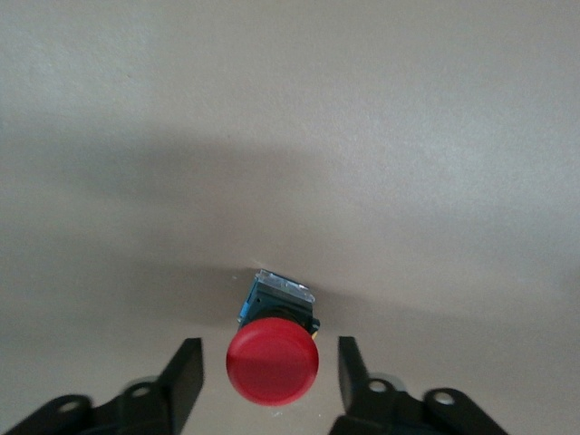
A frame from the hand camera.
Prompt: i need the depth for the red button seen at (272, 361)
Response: In camera coordinates, the red button seen at (272, 361) has a depth of 15.5 cm.

